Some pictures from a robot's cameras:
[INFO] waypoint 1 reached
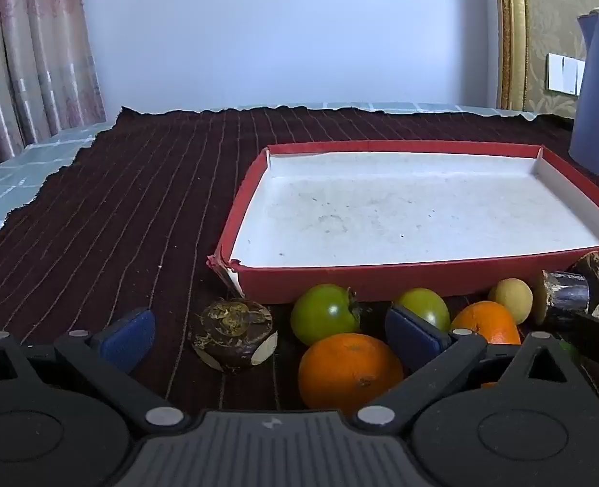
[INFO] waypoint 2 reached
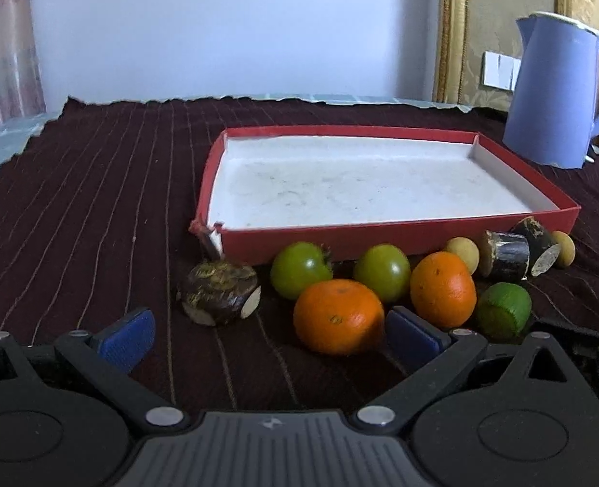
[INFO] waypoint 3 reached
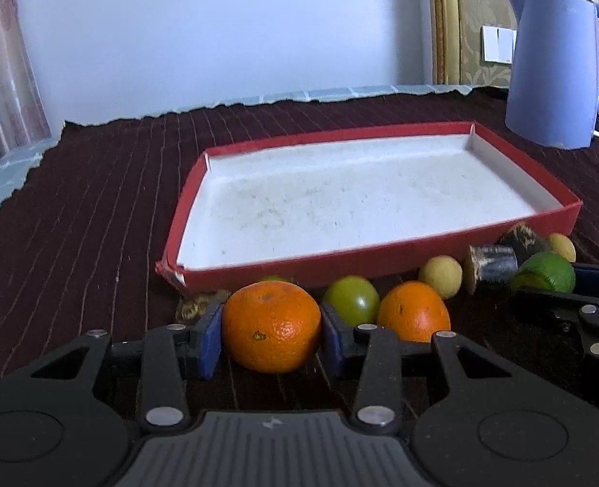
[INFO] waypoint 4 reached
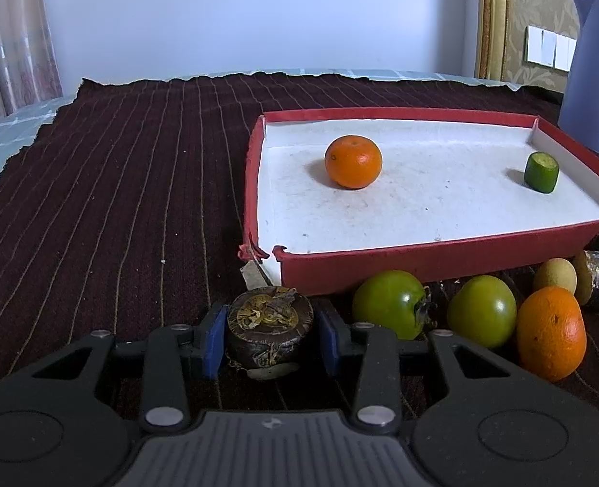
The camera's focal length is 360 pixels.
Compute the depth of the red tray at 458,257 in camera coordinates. 17.1 cm.
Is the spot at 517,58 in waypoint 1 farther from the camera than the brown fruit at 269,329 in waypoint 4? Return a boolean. True
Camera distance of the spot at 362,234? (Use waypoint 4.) 22.4 cm.
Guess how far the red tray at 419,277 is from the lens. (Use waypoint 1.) 19.3 cm.
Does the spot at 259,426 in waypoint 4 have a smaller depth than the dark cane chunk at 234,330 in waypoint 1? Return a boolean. True
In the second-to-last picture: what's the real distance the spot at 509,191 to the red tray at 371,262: 19.8 cm.
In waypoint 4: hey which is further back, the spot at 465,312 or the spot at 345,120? The spot at 345,120.
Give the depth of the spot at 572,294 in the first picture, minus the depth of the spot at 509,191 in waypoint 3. -15.4 cm.
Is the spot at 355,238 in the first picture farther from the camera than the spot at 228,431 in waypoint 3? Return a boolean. True
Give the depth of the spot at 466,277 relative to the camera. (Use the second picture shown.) 18.1 cm.
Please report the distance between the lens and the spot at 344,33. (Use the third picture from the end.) 83.6 cm.
